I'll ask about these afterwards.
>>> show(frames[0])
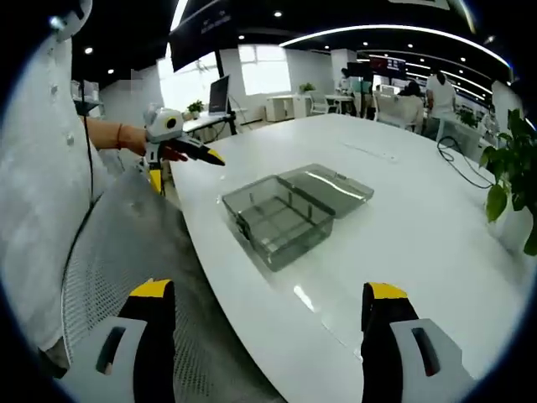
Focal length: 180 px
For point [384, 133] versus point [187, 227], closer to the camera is point [187, 227].
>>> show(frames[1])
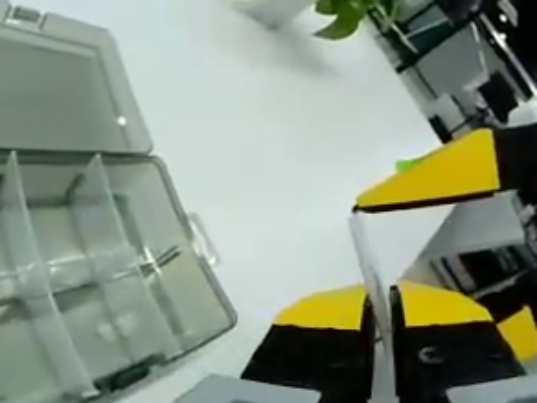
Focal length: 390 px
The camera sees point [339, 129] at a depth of twenty-seven inches.
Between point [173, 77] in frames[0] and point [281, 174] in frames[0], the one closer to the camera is point [281, 174] in frames[0].
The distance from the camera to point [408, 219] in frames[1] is twenty-eight inches.
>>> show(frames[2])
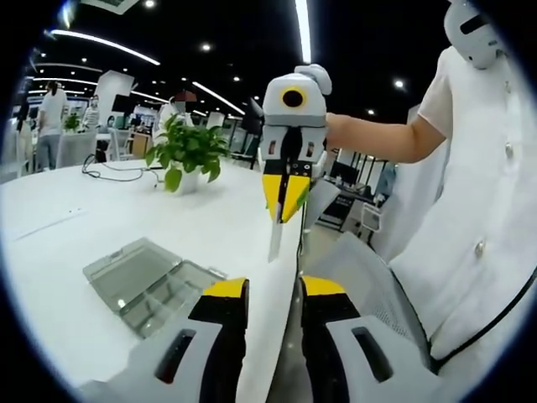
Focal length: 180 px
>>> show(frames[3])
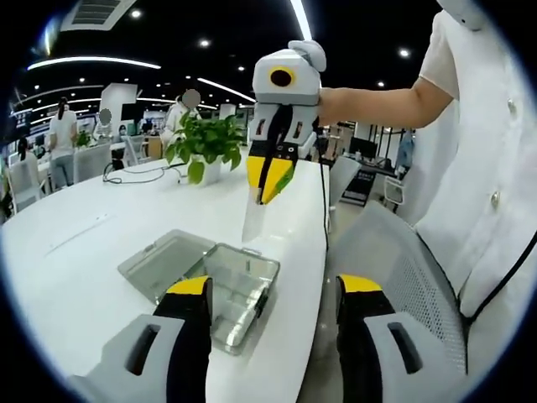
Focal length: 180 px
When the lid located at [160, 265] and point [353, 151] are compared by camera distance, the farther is point [353, 151].
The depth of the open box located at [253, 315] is seven inches.
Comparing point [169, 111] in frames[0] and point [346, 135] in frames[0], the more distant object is point [346, 135] in frames[0].
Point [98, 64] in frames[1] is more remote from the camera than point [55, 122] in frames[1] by two inches.
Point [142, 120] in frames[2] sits one hundred forty-eight inches from the camera.
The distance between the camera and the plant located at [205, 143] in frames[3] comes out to twenty-five inches.
